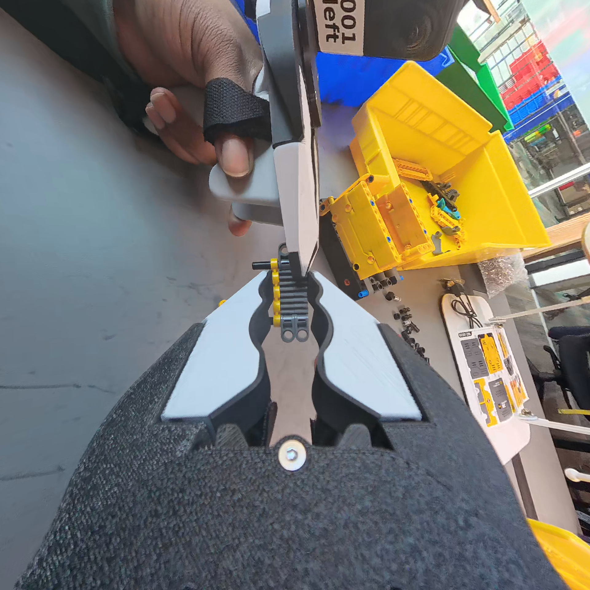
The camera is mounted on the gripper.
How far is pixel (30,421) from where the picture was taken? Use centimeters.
About 11.6 centimeters.
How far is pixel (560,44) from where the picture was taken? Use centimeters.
About 309.5 centimeters.
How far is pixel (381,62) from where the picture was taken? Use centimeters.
About 30.2 centimeters.
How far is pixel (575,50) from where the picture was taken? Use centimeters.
About 298.6 centimeters.
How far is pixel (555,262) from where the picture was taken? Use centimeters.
About 151.3 centimeters.
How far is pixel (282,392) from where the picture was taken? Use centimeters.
About 18.9 centimeters.
